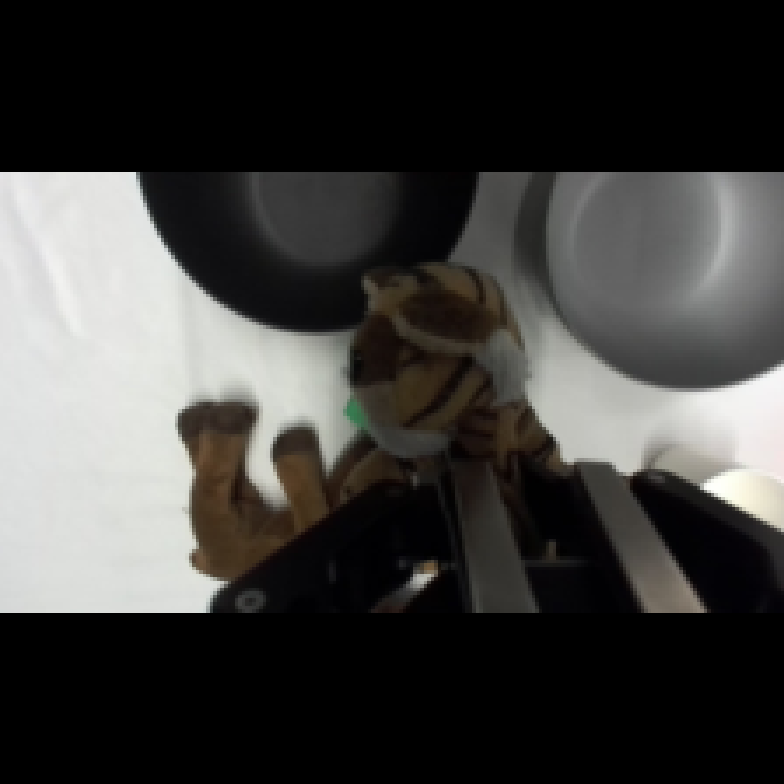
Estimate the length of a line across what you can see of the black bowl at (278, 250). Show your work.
Actual span: about 14.7 cm
Opposite edges: (173, 252), (449, 252)
Span in the image = 449 - 173 = 276 px
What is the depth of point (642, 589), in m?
0.073
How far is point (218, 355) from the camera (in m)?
0.297
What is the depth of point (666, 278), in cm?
28.2
